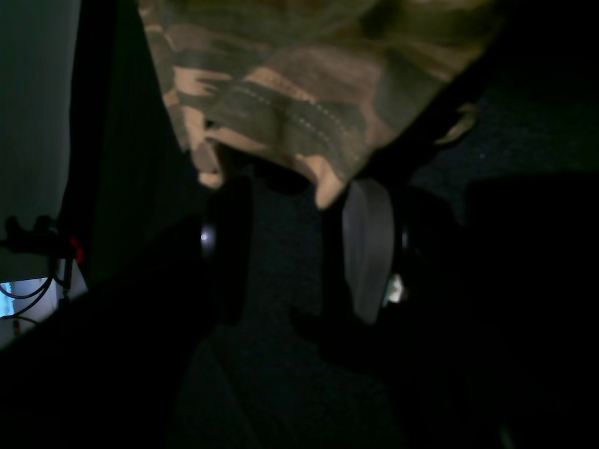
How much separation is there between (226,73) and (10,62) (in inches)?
24.21

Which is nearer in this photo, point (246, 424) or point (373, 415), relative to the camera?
point (373, 415)

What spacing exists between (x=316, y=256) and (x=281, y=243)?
28 millimetres

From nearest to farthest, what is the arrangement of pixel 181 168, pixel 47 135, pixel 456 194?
pixel 456 194, pixel 181 168, pixel 47 135

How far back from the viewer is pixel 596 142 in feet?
0.324

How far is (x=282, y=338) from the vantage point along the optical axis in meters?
0.201

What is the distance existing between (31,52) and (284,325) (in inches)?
25.02

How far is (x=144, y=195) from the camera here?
350 mm

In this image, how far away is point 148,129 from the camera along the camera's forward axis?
32.4 cm

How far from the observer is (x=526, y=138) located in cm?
11.2

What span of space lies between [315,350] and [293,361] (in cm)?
2.2

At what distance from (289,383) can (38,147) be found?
663 mm

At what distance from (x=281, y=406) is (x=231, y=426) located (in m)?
0.079

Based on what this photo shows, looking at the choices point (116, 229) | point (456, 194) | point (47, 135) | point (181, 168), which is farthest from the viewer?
point (47, 135)

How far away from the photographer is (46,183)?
0.652m

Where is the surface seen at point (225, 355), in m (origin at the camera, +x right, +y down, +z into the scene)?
(-0.056, 0.100, 0.256)

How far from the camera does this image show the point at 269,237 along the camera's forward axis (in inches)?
8.02

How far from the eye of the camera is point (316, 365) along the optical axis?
181 millimetres

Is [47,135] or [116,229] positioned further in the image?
[47,135]

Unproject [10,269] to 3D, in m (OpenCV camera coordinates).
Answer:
(-0.584, 0.091, 0.691)

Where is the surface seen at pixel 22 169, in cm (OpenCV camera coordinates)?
(-50.0, -9.8, 61.8)

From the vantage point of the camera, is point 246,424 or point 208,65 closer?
point 208,65

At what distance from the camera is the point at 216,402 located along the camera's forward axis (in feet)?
0.897
